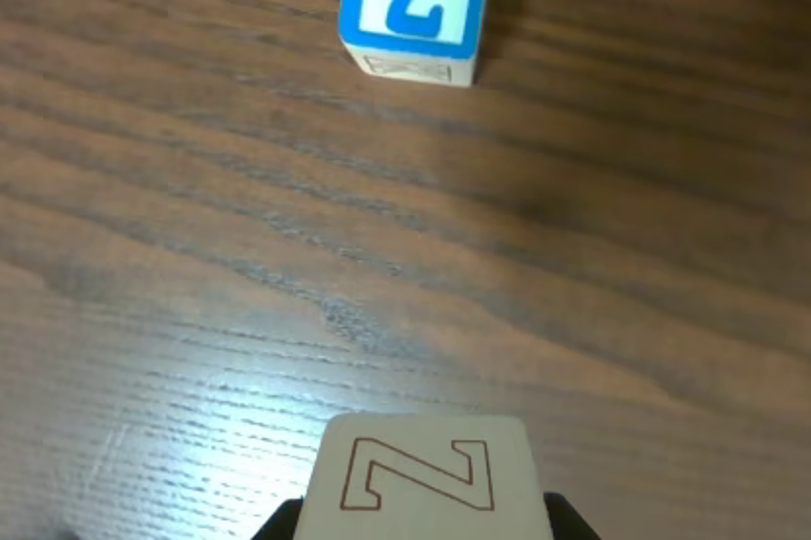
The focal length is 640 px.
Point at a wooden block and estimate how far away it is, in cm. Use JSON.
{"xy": [411, 4], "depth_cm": 13.1}
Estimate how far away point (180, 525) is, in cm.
18.9
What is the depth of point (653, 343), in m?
0.169
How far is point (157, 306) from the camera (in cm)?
17.9
